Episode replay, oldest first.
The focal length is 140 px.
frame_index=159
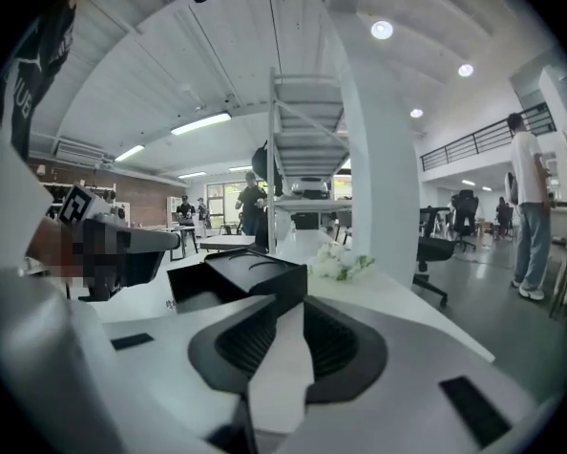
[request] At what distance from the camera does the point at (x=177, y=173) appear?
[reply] 4.07 m
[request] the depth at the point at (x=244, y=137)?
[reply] 3.02 m
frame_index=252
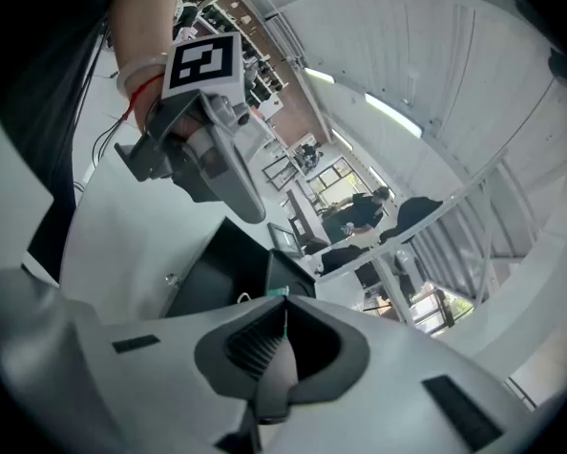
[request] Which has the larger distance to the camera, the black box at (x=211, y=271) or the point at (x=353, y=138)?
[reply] the point at (x=353, y=138)
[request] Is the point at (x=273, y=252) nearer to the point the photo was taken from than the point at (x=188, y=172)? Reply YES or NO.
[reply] NO
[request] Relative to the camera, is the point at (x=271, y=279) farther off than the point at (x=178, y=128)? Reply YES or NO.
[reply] YES
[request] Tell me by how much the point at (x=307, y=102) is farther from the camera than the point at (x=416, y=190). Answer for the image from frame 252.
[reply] 1.30 m
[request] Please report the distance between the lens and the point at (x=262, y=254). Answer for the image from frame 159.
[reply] 0.40 m
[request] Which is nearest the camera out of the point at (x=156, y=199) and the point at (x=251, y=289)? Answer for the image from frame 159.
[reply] the point at (x=251, y=289)
